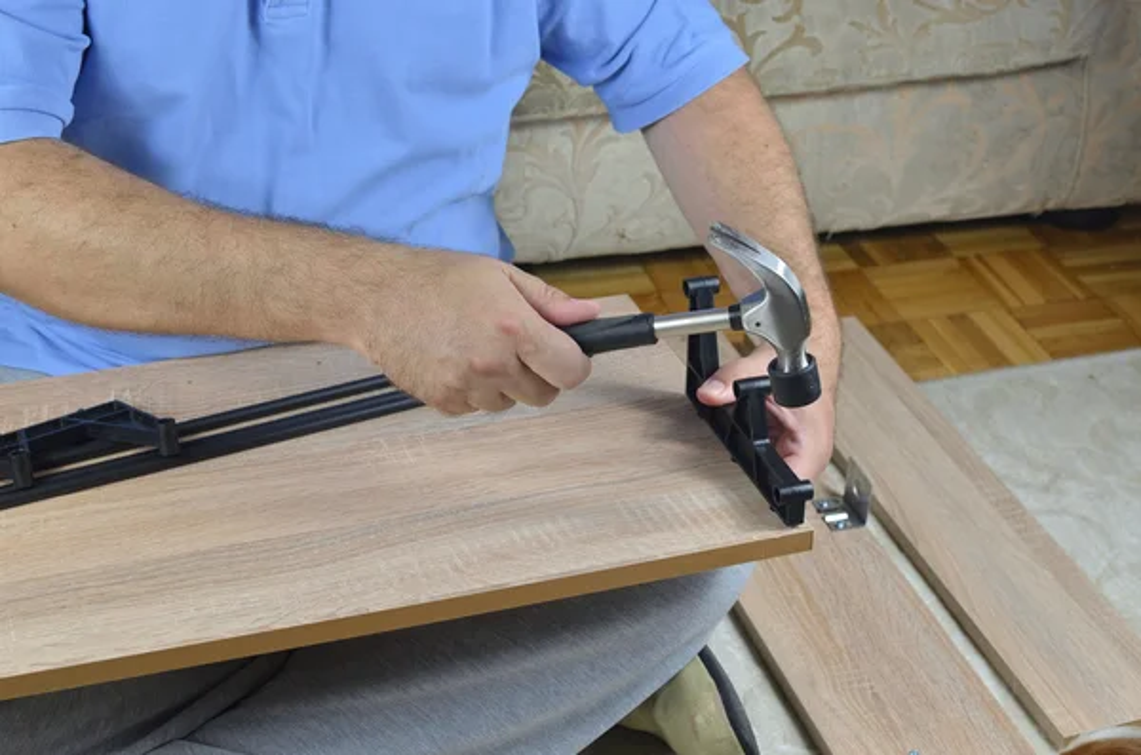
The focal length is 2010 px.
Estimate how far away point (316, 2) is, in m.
1.559
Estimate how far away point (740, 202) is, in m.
1.704
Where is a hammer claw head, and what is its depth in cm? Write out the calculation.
Pixel: (771, 299)
Edge pixels: (721, 223), (805, 362)
Span in the image = √((805 - 721)² + (362 - 223)²) = 162 px
Physical span ≈ 10.8 cm
Depth = focal length · physical span / span in the image = 2010 · 10.8 / 162 = 134.0 cm
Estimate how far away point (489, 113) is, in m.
1.690
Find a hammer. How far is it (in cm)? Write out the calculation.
Pixel: (744, 316)
Edge pixels: (563, 328), (811, 324)
Span in the image = √((811 - 563)² + (328 - 324)²) = 248 px
Physical span ≈ 16.6 cm
Depth = focal length · physical span / span in the image = 2010 · 16.6 / 248 = 134.5 cm
